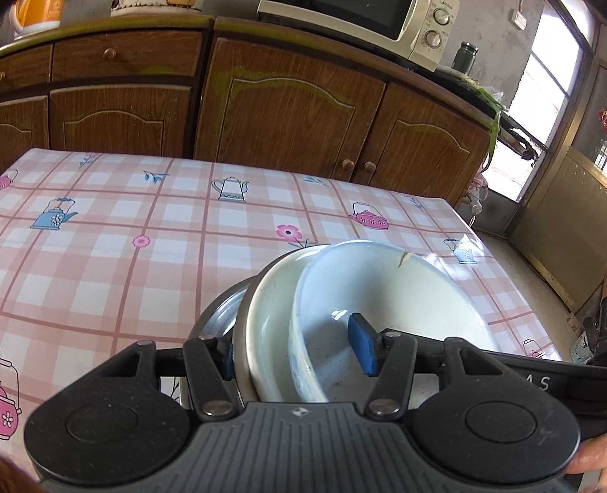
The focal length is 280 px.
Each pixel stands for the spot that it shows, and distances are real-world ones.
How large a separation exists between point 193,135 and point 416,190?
0.504 meters

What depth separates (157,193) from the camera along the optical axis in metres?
0.279

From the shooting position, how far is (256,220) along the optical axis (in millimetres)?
294

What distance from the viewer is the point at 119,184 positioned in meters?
0.271

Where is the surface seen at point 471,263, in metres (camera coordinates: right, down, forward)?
(0.248, 0.008, 0.361)

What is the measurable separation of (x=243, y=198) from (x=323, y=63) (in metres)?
0.303

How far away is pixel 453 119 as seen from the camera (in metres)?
0.501

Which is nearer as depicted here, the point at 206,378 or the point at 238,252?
the point at 206,378

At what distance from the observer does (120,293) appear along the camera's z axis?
180 mm

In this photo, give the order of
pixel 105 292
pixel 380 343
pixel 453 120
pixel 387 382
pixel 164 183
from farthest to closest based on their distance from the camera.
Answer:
pixel 453 120
pixel 164 183
pixel 105 292
pixel 380 343
pixel 387 382

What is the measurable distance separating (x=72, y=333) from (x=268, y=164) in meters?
0.459

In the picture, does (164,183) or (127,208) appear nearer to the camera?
(127,208)

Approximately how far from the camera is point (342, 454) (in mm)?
44

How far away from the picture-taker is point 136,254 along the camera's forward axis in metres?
0.211

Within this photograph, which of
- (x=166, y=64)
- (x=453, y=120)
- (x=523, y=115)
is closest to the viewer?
(x=166, y=64)

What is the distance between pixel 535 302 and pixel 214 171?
164.5 centimetres

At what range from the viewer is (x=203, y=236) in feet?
0.829

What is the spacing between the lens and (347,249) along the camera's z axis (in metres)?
0.134

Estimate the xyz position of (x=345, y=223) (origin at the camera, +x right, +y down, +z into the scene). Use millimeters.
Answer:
(53, -43, 342)

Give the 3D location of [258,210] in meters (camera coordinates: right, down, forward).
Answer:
(-0.048, -0.053, 0.308)

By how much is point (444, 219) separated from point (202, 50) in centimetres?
51.2

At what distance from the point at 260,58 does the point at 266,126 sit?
0.130m

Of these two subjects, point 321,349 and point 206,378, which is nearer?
point 206,378
